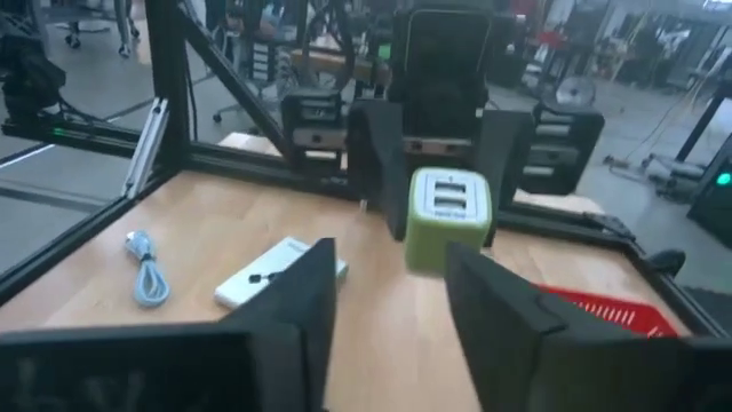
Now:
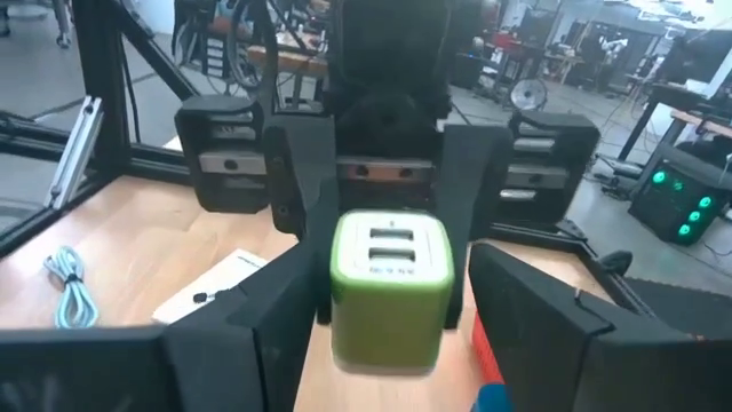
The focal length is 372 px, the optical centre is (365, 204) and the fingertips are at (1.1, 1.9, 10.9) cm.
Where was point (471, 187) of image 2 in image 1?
[501, 159]
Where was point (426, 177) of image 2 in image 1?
[466, 153]
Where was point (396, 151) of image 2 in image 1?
[444, 131]
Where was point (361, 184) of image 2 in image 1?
[416, 157]
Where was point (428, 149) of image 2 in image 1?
[469, 130]
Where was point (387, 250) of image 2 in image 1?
[447, 198]
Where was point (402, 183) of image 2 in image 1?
[447, 157]
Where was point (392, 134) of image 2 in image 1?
[443, 117]
